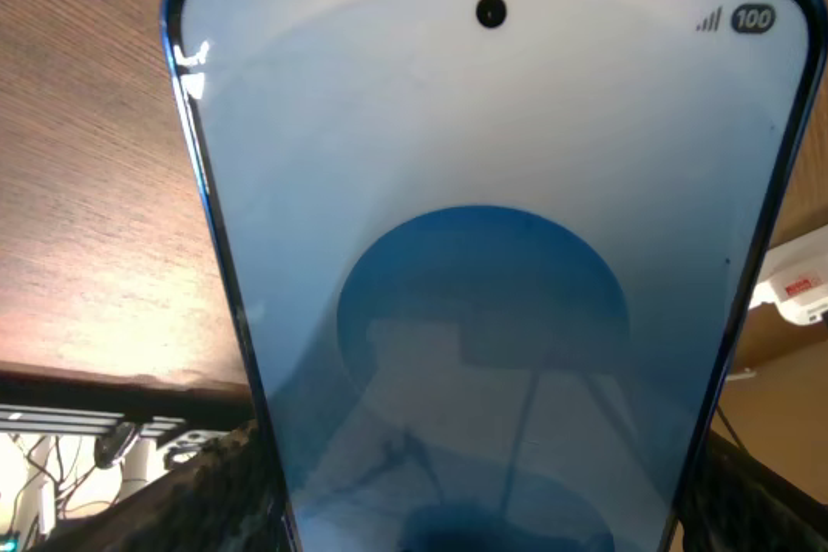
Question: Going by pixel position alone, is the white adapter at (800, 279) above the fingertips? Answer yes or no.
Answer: yes

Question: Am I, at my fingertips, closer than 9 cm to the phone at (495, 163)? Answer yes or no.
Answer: yes

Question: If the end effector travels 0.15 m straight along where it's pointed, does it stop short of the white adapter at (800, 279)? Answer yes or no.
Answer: yes

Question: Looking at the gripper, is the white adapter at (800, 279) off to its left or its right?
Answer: right

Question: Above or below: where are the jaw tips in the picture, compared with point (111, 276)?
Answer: below

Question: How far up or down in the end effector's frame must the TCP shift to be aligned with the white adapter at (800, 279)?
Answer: 10.3 cm down

